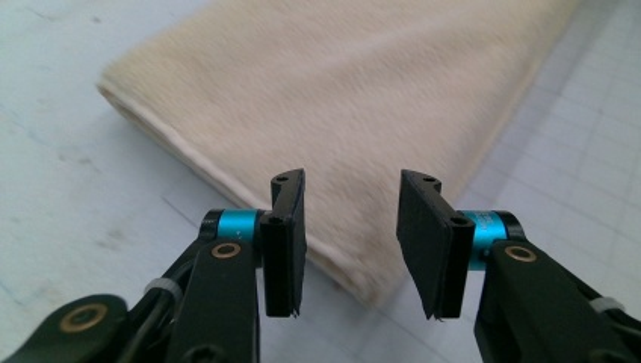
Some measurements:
Question: Which lies at the greater depth: the surface at (369,194) or the towel at (356,99)?
a. the surface at (369,194)
b. the towel at (356,99)
Answer: b

Question: The surface at (165,238) — depth?
a. 15.3 cm
b. 58.3 cm
c. 29.8 cm
d. 113.8 cm
Answer: a

Question: Answer this for the image: the surface at (473,288) closer to the camera than the surface at (327,94)?
a. Yes
b. No
Answer: a

Question: Roughly how far is the surface at (207,129) from the towel at (356,99) in the actual scene?
a. 8.3 cm
b. 12.4 cm
Answer: a

Question: Need depth of the surface at (330,86) from the camera.
a. 8.7 cm
b. 4.0 cm
c. 18.9 cm
Answer: c

Question: Work out how far the surface at (207,129) is from the camera's viewpoint.
a. 9.5 cm
b. 17.4 cm
c. 2.8 cm
d. 5.2 cm
Answer: b

Question: how far away is the surface at (366,138) from the camera in this shot
a. 9.2 cm
b. 32.5 cm
c. 4.9 cm
d. 17.2 cm
Answer: d

Question: Distance between the surface at (327,94) and the surface at (473,288) please
a. 86.6 cm
b. 23.5 cm
c. 12.2 cm
d. 45.1 cm
Answer: c

